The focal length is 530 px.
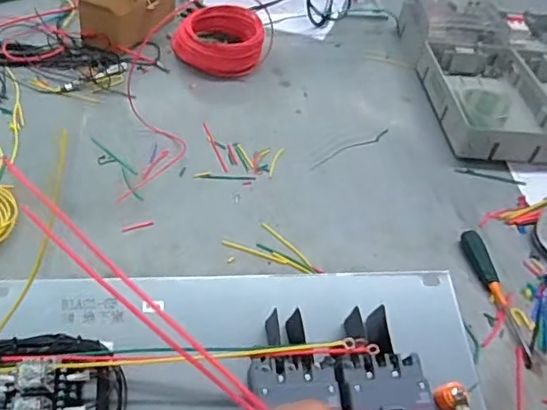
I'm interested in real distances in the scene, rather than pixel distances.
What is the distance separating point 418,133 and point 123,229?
1.777 feet

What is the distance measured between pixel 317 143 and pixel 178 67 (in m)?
0.341

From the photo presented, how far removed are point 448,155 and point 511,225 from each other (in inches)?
6.28

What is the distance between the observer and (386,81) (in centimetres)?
105.6

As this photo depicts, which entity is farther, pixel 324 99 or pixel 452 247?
pixel 324 99

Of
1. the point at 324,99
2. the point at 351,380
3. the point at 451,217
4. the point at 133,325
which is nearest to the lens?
the point at 351,380

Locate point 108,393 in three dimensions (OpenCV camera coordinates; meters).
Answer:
(-0.159, 0.181, 0.499)

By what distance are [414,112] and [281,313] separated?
562 mm

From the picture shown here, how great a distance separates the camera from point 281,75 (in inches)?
41.19

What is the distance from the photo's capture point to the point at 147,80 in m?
0.987

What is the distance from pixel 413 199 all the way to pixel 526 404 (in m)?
0.323

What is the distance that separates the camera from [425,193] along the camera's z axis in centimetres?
84.7

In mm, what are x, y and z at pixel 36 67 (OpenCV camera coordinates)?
(-449, -262, 962)

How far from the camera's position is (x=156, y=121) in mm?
896

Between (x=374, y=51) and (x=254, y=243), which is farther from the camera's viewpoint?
(x=374, y=51)

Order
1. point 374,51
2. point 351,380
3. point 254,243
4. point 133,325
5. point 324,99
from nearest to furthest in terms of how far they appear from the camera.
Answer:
point 351,380, point 133,325, point 254,243, point 324,99, point 374,51

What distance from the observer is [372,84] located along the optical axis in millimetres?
1041

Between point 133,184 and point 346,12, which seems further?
point 346,12

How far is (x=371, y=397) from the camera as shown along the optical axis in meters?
0.489

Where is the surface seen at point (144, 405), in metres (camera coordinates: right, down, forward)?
(-0.125, 0.194, 0.508)

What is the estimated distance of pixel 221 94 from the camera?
98.8 cm

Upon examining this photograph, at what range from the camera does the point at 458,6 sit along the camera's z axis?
1128mm

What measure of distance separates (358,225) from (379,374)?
0.984ft
